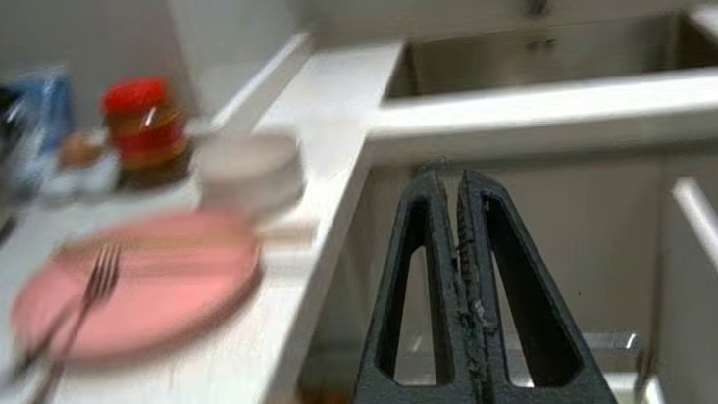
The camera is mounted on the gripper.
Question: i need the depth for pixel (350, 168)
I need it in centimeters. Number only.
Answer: 69.4

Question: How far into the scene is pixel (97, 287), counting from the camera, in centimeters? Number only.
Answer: 53.9

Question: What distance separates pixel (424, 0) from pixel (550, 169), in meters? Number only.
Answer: 0.687

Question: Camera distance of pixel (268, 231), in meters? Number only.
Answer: 0.594

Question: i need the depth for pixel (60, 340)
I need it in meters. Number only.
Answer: 0.477

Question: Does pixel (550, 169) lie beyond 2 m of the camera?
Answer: no

